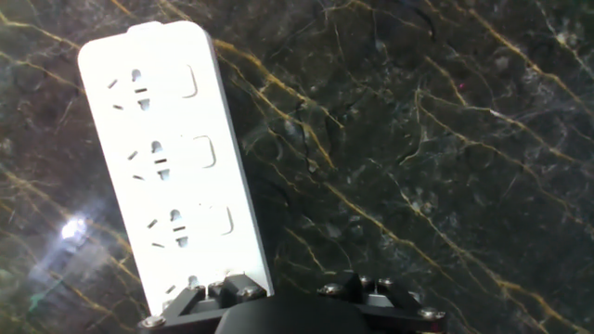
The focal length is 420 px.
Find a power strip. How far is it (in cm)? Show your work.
Position in the image: (149, 69)
Endpoints: (112, 182), (237, 151)
Size in pixels = √((237 - 112)² + (182 - 151)²) = 129 px
Actual size ≈ 7.5 cm
Distance = focal length × actual size / size in pixels = 420 × 7.5 / 129 = 24.4 cm
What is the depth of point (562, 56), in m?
0.281
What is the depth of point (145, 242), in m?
0.250
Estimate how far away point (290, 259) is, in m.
0.288
